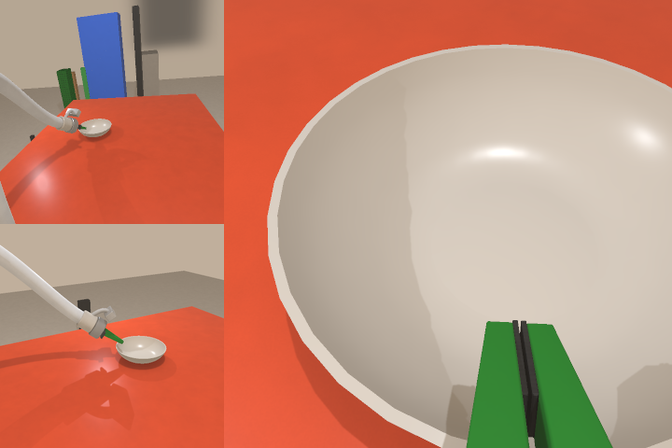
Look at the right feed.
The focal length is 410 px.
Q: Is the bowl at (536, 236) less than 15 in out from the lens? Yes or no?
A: yes
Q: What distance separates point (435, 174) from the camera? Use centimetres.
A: about 19.0 cm
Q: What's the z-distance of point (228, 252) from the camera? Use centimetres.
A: about 17.2 cm
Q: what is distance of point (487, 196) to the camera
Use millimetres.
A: about 185 mm
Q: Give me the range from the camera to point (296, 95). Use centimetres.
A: about 23.5 cm
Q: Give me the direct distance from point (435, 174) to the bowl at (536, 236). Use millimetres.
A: about 55 mm
